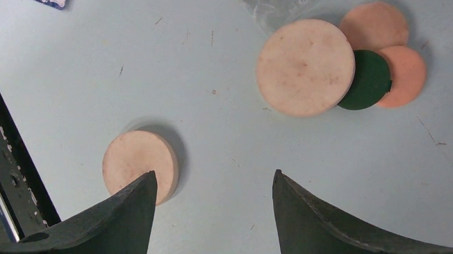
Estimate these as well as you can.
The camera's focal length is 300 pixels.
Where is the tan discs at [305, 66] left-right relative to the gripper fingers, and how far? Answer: Right: 8.2 cm
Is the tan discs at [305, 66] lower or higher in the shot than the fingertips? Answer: Higher
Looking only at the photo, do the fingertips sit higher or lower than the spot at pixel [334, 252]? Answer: Higher
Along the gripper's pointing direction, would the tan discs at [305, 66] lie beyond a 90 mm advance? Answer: Yes
